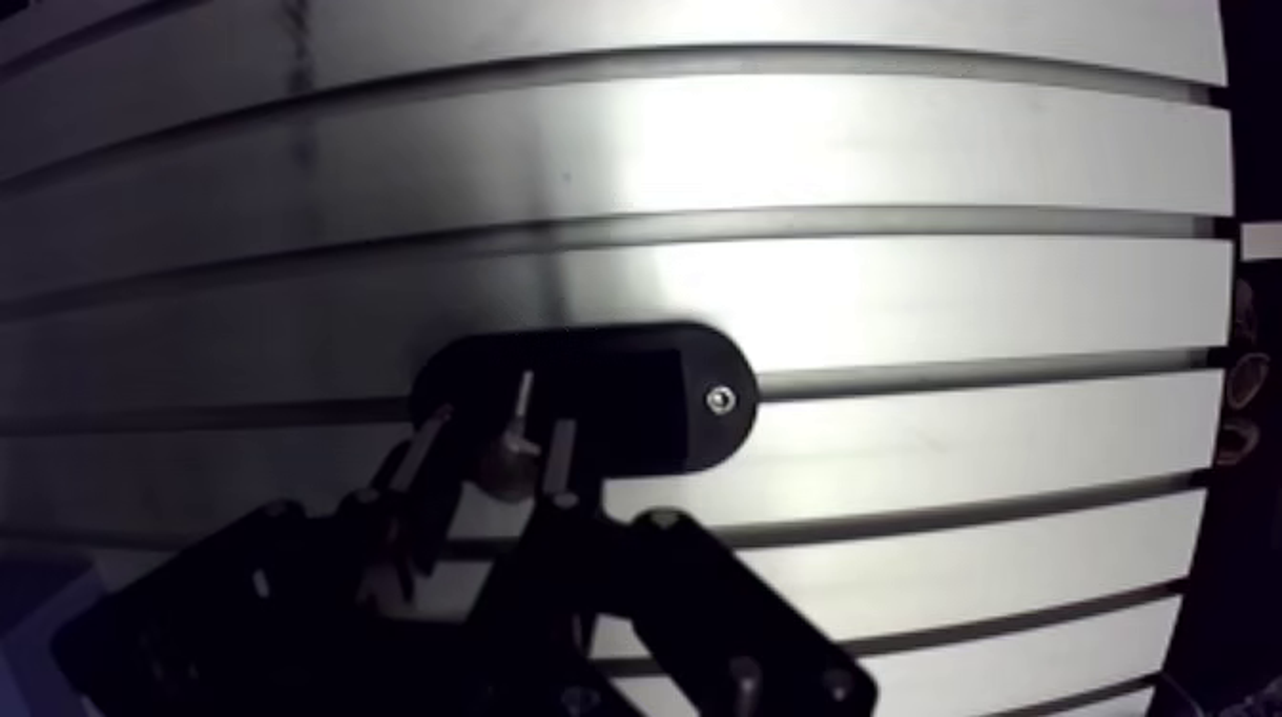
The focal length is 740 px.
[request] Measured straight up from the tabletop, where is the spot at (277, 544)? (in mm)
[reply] 107 mm.
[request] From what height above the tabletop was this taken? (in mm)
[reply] 214 mm.
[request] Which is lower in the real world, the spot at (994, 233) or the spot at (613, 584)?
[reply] The spot at (994, 233).
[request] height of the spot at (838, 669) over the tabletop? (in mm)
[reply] 133 mm.
